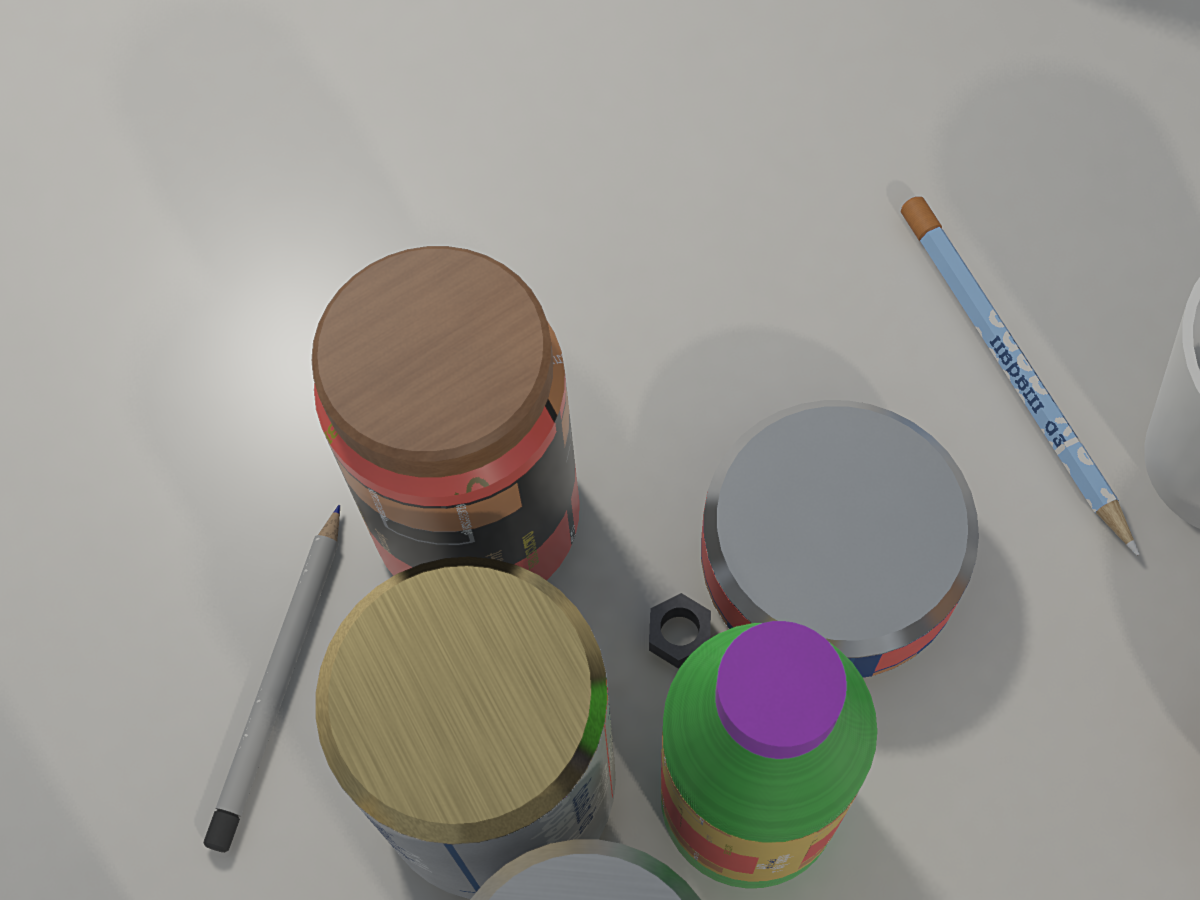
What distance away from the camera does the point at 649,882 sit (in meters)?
0.381

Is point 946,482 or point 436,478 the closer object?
point 436,478

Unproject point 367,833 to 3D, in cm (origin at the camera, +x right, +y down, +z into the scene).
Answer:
(-7.2, 11.8, 50.8)

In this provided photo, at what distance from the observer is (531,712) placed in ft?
1.343

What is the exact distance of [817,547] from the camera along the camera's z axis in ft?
1.651

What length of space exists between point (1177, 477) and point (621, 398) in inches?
7.17

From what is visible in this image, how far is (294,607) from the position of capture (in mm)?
529

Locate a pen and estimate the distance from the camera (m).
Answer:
(273,688), 0.519 m

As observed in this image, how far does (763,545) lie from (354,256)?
18.9 centimetres

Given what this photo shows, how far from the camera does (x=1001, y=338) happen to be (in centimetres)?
55.8

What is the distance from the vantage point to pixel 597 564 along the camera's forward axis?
21.27 inches

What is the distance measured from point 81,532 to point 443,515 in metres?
0.164

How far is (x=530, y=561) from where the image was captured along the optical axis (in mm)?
506

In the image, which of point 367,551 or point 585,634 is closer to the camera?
point 585,634

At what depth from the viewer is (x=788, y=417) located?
52.1 cm

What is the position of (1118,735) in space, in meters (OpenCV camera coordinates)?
(0.162, 0.089, 0.513)

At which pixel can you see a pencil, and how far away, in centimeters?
[1017, 368], 55.4 centimeters

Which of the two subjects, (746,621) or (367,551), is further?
(367,551)

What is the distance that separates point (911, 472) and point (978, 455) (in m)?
0.050
